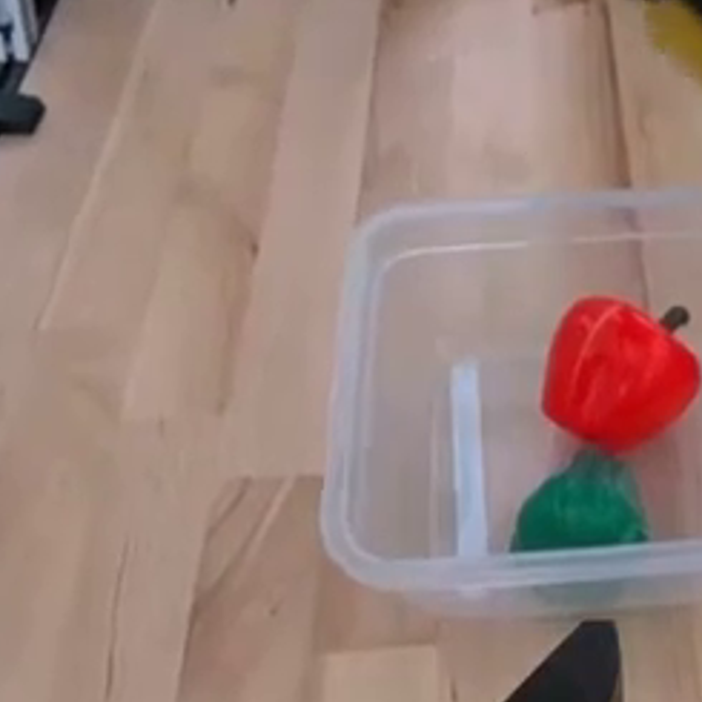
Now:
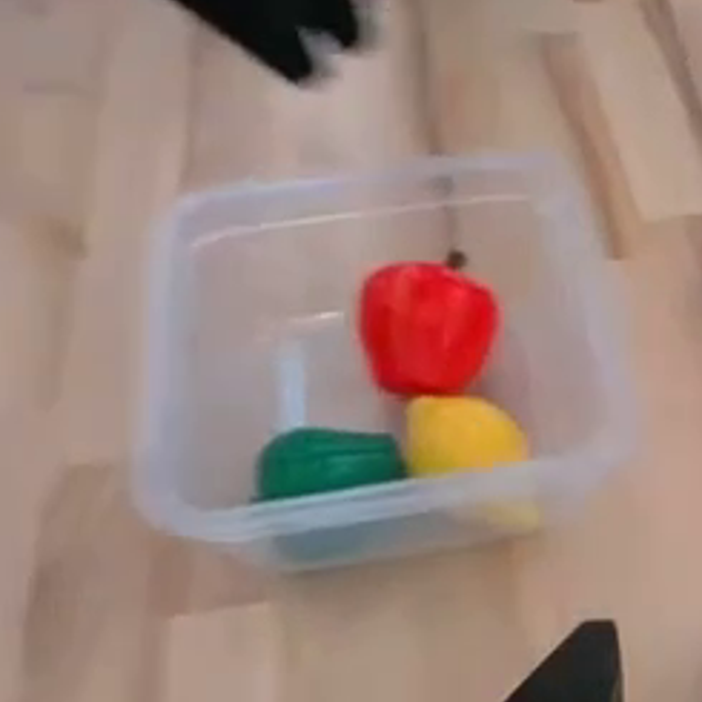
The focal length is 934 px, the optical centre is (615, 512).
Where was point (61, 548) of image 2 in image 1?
[224, 566]
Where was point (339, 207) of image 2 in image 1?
[536, 234]
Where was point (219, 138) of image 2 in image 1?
[400, 145]
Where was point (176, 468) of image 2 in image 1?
[362, 506]
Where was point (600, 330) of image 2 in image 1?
out of view
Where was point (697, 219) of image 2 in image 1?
out of view
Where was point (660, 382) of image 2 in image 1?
out of view
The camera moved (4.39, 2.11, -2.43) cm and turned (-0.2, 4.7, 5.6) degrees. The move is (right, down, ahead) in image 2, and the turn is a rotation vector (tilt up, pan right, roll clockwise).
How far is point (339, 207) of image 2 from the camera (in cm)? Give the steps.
Same point in image 1: (536, 234)
Lens distortion: small
Without the rotation = (536, 234) rotated by (0.2, -4.7, -5.6) degrees = (431, 240)
Disparity in x = 431 - 339 = 92 px
Pixels from centre = 431 - 615 = -184 px
Depth = (focal length × move right - pixels from centre × move ahead) / disparity = (934 × 4.39 - (-184) × (-2.43)) / 92 = (4100.26 - 447.12) / 92 = 3653.14 / 92 = 39.7 cm
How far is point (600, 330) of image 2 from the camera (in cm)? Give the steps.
Same point in image 1: out of view, so can't triangulate
Depth by eye ≈ 33.9 cm
